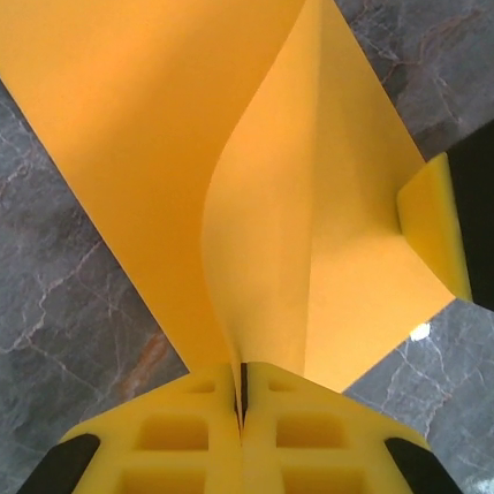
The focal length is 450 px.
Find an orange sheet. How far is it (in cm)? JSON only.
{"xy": [198, 90], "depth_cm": 12.5}
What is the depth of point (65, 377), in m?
0.12
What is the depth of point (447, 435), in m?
0.14
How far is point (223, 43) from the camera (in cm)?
12.8
